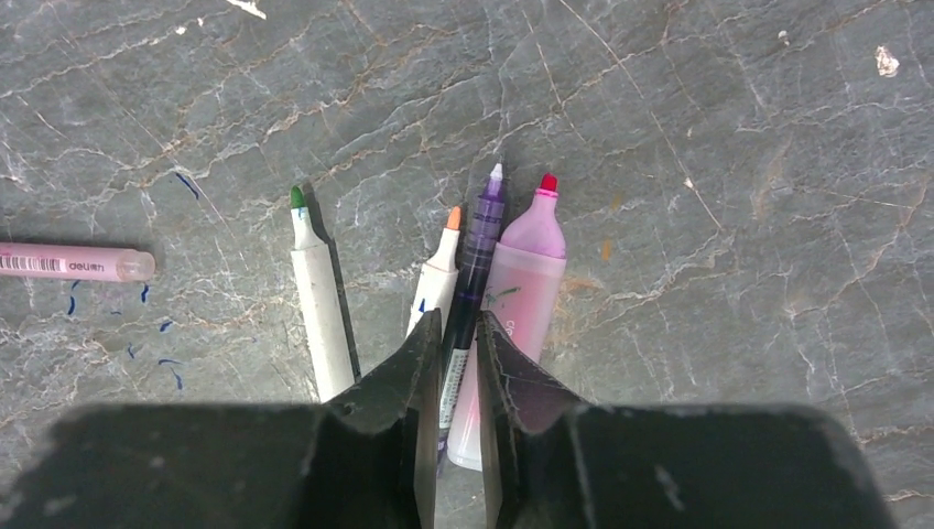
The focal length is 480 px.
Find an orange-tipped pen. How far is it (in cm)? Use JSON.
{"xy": [438, 276], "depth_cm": 15.8}
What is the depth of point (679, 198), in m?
0.159
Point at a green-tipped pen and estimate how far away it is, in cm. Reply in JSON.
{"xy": [317, 298], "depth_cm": 15.9}
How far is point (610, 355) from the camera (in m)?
0.169
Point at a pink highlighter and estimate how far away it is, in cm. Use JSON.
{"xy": [525, 276], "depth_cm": 15.0}
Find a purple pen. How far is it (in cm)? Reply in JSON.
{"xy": [481, 237], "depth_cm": 15.6}
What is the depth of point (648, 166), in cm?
15.8
